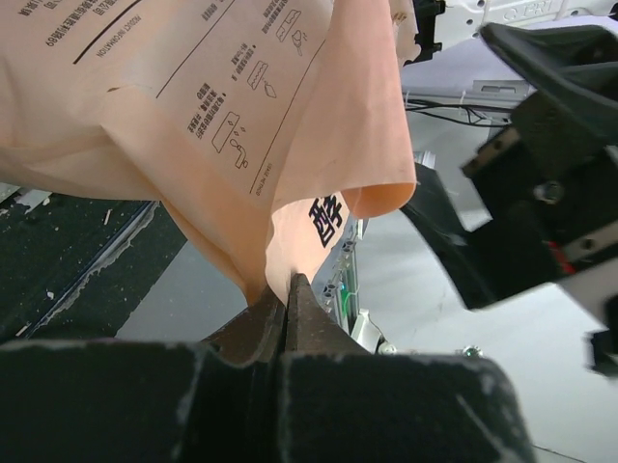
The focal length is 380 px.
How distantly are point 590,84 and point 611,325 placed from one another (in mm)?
128

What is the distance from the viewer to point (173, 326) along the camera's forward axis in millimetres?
329

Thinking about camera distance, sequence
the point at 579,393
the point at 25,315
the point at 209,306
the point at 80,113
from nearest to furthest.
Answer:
the point at 80,113 < the point at 25,315 < the point at 209,306 < the point at 579,393

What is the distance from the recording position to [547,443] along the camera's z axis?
1712 mm

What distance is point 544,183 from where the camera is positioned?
22.8 centimetres

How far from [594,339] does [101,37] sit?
283mm

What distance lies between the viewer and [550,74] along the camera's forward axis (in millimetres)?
156

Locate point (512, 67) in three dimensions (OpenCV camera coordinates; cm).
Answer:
(8.6, -7.0, 15.8)

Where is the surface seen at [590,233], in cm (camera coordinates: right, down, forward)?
(16.1, 0.0, 21.2)

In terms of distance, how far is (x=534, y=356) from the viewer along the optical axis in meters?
1.38

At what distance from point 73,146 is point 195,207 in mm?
49

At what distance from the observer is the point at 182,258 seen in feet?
1.07

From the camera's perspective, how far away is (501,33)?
157 millimetres

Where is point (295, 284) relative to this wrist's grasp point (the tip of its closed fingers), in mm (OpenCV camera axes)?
(2, -1, -23)

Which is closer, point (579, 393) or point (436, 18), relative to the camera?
point (436, 18)

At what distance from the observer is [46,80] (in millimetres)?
127

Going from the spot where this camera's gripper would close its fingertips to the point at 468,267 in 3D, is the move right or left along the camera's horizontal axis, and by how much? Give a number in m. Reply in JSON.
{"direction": "right", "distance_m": 0.107}

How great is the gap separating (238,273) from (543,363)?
1.60m

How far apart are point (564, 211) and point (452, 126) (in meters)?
0.69

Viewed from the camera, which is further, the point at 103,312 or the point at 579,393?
the point at 579,393

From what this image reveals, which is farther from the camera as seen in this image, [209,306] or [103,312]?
[209,306]

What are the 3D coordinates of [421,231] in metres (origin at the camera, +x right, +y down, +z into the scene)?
(0.070, -0.001, 0.234)

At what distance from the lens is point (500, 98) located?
2.409ft

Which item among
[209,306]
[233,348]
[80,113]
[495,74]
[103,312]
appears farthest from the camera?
[495,74]

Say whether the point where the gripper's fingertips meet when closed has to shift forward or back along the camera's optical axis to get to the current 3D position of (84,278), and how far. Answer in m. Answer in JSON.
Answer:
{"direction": "forward", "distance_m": 0.089}

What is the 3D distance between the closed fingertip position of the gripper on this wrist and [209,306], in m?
0.25

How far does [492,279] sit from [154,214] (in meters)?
0.24
